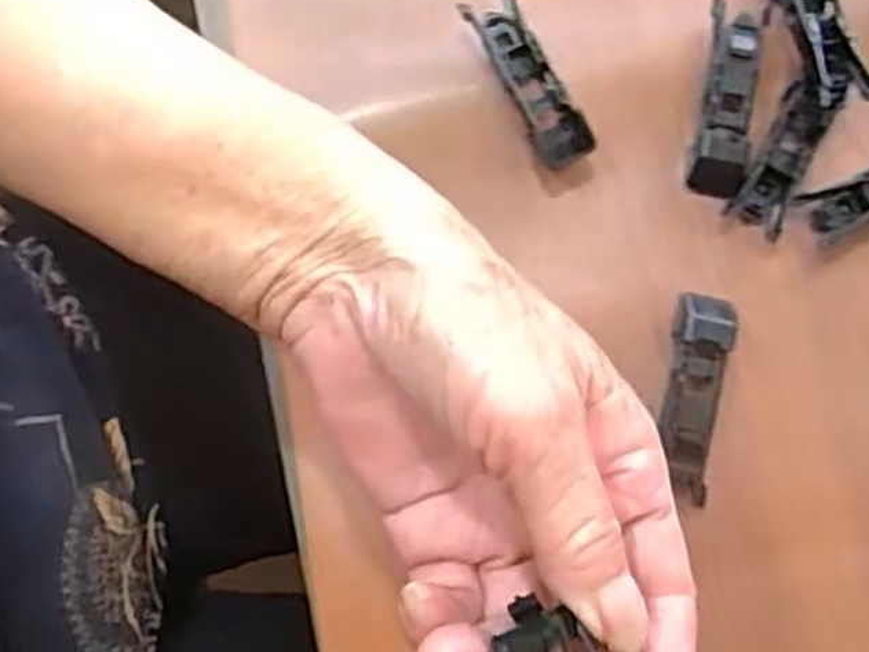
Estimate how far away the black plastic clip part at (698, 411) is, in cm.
32.3
